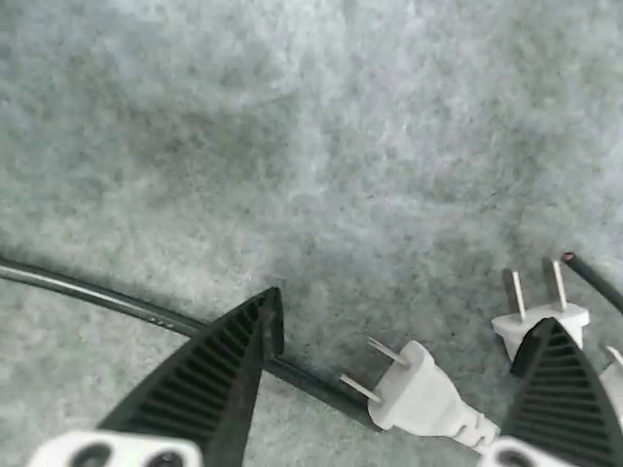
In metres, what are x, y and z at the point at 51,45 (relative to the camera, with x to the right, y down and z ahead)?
(-0.064, -0.046, 0.111)

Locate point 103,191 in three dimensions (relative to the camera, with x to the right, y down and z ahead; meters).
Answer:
(-0.054, -0.010, 0.118)

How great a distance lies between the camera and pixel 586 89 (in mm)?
126

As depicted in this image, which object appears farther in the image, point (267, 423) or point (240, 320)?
point (267, 423)

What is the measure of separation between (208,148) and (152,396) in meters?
0.063

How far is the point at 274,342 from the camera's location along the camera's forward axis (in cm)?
11.3

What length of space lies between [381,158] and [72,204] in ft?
0.276

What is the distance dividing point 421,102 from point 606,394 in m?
0.081

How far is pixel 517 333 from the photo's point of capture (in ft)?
0.420

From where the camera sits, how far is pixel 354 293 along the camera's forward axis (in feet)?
0.422

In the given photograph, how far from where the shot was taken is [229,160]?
12.0 cm

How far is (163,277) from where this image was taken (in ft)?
0.403

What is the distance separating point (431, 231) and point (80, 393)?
110mm

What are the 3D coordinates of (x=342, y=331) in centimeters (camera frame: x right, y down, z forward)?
(1.0, 3.0, 13.0)

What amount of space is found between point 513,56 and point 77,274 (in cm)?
13.3

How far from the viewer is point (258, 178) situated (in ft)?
0.397

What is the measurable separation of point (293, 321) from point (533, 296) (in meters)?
0.073

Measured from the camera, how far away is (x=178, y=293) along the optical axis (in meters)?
0.124

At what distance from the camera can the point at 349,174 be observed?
0.123 meters
